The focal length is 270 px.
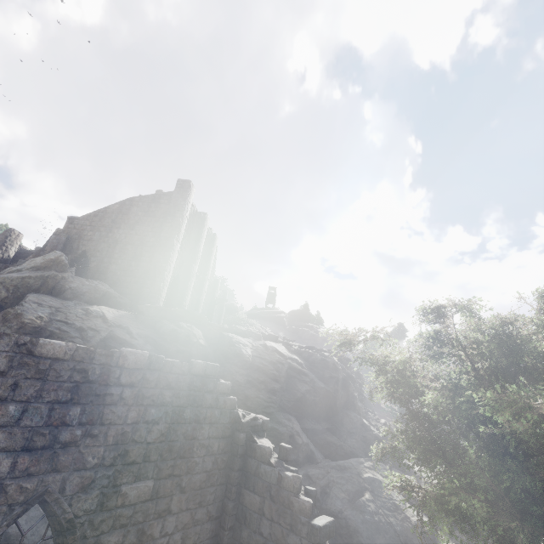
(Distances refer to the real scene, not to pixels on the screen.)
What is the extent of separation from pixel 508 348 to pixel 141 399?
10.8 meters

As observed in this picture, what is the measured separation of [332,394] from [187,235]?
18.8m

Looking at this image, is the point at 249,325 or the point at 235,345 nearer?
the point at 235,345

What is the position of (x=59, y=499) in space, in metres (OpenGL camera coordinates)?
(-4.21, -4.49, -5.38)

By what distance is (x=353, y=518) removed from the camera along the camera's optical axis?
12.7 m

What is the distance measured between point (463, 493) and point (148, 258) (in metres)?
22.8

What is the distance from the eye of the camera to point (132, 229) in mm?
23719

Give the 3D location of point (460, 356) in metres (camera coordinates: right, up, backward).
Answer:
(6.04, -2.71, -8.72)

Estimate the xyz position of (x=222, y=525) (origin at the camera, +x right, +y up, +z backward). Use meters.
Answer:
(-1.47, -7.48, -8.02)

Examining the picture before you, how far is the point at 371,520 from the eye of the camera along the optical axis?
43.4ft

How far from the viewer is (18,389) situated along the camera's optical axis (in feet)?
17.1

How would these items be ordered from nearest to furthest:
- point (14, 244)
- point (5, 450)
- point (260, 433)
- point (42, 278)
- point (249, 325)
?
point (5, 450) → point (260, 433) → point (42, 278) → point (14, 244) → point (249, 325)

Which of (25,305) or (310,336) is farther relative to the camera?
(310,336)

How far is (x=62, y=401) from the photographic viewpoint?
18.6 ft

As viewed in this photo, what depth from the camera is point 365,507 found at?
1366 centimetres

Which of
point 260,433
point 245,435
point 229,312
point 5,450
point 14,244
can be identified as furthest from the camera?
point 229,312

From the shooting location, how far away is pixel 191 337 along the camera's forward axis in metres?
16.0

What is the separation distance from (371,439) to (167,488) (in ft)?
55.6

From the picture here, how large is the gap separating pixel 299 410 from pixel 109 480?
44.3 ft

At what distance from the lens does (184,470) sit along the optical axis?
7.47 metres

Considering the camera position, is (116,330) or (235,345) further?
(235,345)

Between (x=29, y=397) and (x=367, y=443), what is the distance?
67.1 feet

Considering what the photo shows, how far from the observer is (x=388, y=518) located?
13.9m
